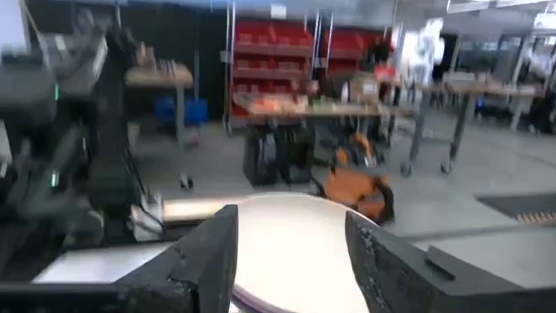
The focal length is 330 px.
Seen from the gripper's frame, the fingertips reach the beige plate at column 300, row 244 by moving 0.040 metres right, 0.166 metres down and 0.219 metres forward.
